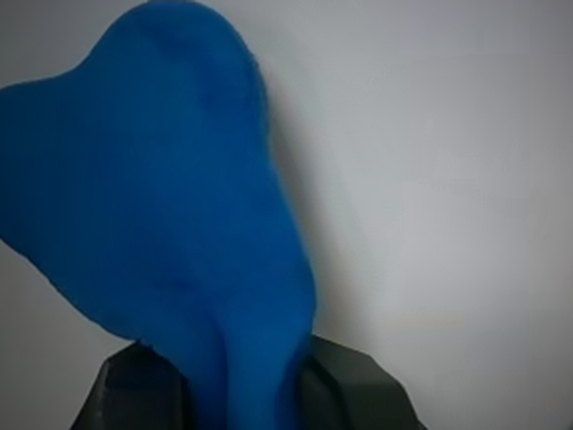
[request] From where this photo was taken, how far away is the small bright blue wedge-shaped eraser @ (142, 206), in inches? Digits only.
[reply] 3.6
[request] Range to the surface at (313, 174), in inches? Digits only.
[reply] 4.3
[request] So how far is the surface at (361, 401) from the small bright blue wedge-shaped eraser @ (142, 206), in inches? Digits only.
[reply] 1.4
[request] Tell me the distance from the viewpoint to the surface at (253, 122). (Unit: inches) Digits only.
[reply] 3.7
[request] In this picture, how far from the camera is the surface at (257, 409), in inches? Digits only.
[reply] 3.2
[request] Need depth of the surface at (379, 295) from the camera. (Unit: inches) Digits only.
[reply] 4.5
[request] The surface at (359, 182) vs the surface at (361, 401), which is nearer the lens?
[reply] surface at (361, 401)
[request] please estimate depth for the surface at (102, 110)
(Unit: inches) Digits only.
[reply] 3.6
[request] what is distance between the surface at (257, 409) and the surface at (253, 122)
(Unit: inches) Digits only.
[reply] 1.3
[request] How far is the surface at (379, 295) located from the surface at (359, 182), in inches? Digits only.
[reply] 0.7
